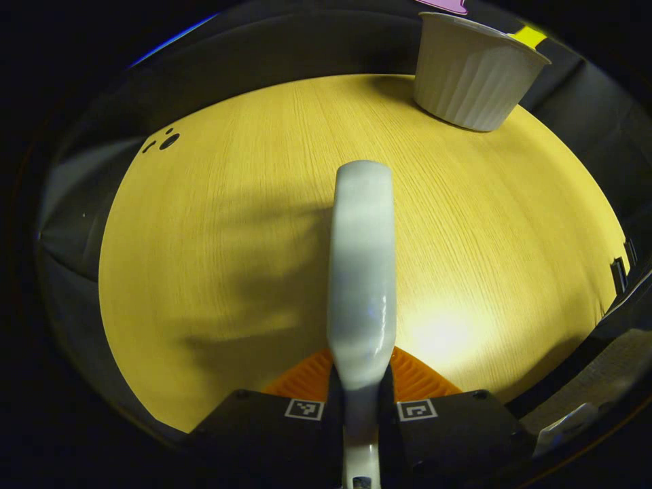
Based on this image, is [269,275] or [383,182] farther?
[269,275]

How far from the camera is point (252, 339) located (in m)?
0.170

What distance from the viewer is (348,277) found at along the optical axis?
10.0 centimetres

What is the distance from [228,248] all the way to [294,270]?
0.076 metres

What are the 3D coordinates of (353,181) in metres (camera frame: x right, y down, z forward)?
(0.015, -0.041, 0.119)

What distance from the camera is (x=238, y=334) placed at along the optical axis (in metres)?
0.173

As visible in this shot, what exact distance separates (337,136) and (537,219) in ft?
0.955

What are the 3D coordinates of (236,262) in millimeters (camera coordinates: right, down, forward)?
(-87, 19, 198)

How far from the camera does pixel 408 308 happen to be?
169 mm

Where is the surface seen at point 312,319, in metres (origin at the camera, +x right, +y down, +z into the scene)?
(-0.013, 0.071, 0.172)

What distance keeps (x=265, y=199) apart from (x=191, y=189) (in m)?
0.122

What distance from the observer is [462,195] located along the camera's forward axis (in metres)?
0.199

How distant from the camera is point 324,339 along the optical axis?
0.544 feet

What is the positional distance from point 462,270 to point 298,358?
0.569ft

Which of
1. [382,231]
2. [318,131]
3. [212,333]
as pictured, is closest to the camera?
[382,231]

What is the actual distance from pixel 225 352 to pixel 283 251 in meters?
0.126

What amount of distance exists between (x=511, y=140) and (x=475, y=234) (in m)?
0.258

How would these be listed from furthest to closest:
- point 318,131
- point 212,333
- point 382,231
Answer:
point 318,131 → point 212,333 → point 382,231

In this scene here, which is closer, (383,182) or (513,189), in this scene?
(383,182)

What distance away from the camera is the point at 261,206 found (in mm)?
217

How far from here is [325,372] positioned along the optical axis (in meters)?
0.097

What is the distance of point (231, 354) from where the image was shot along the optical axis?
0.167 metres

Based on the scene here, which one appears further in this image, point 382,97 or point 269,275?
point 382,97
